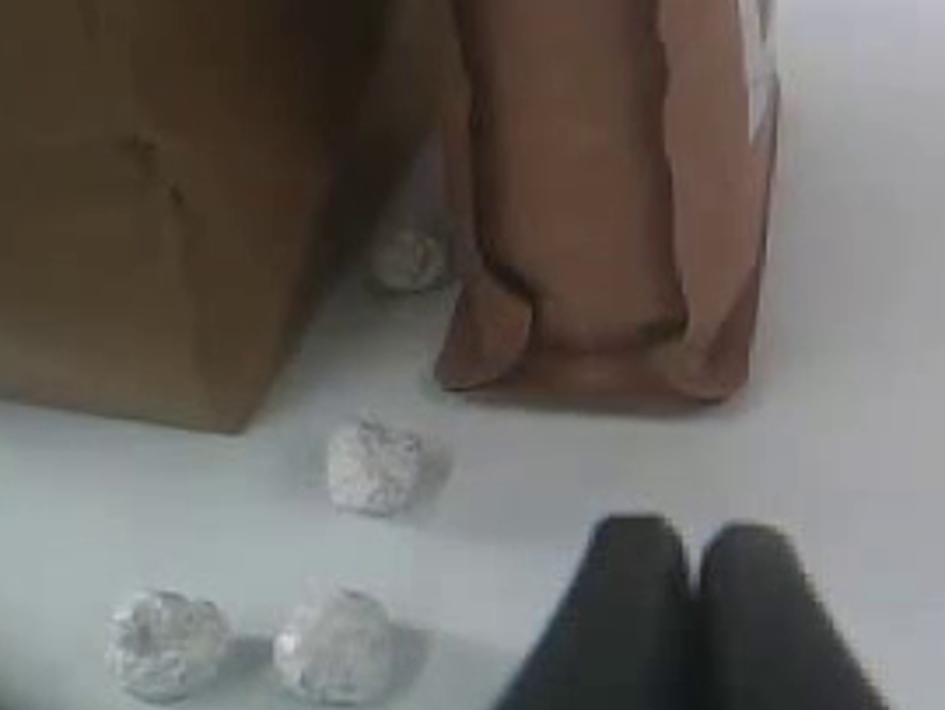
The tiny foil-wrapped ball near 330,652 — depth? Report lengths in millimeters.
308 mm
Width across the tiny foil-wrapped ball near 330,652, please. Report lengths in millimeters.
21 mm
